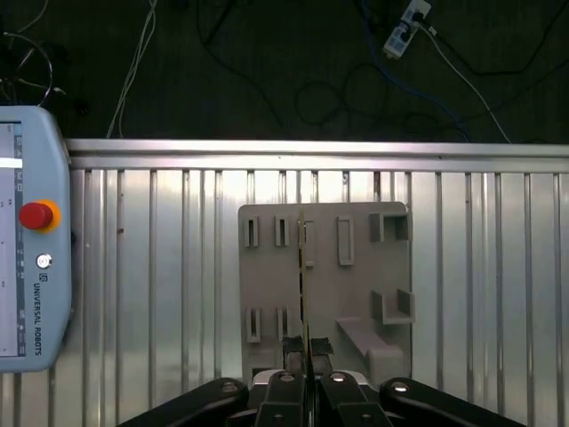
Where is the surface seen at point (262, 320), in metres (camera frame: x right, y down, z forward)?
(-0.026, 0.124, 0.424)

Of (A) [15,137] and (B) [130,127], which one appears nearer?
(A) [15,137]

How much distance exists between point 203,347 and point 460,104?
1313mm

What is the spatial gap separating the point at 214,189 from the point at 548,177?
1.417ft

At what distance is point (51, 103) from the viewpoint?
47.33 inches

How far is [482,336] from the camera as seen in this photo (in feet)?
1.45

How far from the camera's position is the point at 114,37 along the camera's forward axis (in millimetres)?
1263

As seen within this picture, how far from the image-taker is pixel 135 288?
426 millimetres

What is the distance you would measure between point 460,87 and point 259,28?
79.2 cm

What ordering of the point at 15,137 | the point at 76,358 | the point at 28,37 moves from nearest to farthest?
the point at 15,137, the point at 76,358, the point at 28,37

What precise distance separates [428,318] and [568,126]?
1378 millimetres

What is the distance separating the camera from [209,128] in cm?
126.7

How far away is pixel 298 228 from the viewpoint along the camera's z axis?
42.9cm

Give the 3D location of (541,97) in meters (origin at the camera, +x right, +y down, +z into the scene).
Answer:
(0.997, -0.466, 1.345)

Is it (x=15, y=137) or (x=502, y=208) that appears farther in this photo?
(x=502, y=208)

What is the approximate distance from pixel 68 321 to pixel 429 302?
0.43 metres

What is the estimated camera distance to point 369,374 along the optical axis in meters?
0.29

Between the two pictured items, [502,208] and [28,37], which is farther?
[28,37]

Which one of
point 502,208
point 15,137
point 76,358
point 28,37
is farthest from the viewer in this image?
point 28,37

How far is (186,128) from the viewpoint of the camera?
4.143 ft

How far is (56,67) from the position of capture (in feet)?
4.09

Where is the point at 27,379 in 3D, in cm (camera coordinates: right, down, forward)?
(-30.9, 19.4, 41.8)

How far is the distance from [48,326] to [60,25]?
1316 millimetres
